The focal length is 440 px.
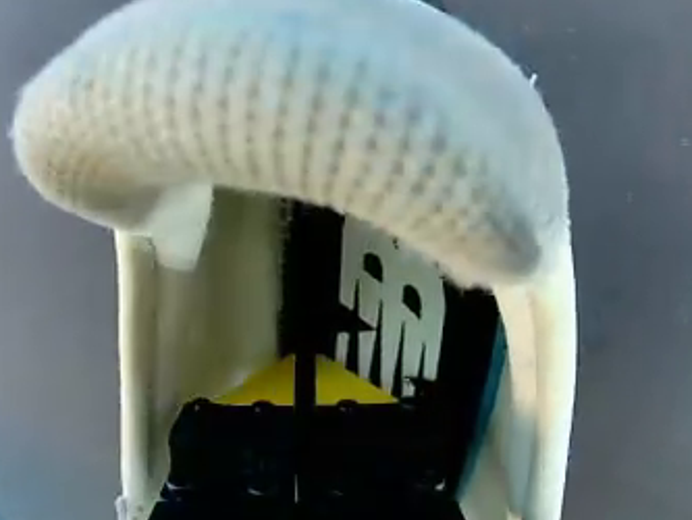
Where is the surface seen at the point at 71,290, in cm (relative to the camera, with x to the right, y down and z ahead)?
(-11.6, 1.7, 16.2)

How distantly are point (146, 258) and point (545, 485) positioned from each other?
76 millimetres

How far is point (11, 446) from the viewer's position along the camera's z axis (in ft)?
0.63

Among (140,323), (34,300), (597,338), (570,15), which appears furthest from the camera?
(34,300)

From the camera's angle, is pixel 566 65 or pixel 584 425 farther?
pixel 584 425

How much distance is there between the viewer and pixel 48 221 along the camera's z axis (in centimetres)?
15.7

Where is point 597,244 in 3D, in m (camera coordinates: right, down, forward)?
(0.087, -0.002, 0.135)

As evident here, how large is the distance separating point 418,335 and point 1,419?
0.809 feet

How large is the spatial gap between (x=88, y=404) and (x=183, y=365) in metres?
0.14

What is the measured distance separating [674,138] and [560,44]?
5.7 cm

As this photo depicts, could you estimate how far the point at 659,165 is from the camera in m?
0.13

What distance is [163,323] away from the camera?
0.07m

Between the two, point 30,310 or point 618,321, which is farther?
point 30,310

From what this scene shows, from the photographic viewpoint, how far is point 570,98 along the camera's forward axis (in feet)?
0.41

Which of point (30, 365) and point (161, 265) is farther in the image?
point (30, 365)

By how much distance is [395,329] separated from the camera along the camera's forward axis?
10.3 cm

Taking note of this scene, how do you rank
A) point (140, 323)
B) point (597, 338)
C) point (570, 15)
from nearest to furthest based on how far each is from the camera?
1. point (140, 323)
2. point (570, 15)
3. point (597, 338)

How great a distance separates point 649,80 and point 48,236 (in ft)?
0.81

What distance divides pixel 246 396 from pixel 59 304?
0.427ft

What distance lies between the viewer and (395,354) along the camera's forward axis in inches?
4.12

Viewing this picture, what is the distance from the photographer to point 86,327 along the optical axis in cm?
16.4

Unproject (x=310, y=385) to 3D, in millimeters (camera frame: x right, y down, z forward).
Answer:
(-7, 28, 95)

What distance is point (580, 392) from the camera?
0.476ft
